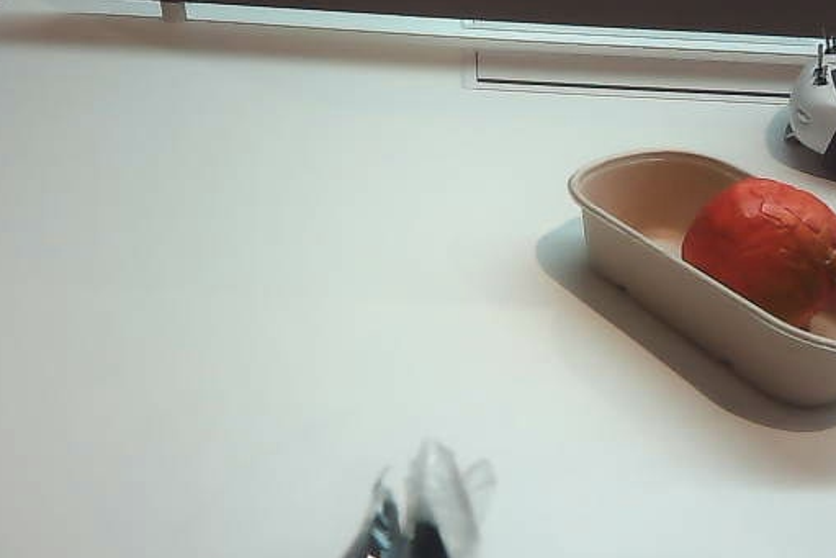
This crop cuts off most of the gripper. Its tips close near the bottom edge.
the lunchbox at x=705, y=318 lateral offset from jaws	11.4 centimetres right
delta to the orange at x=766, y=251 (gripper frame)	14.0 centimetres right; 9.1 centimetres down; 22.9 centimetres forward
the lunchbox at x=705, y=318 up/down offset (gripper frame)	12.0 centimetres down
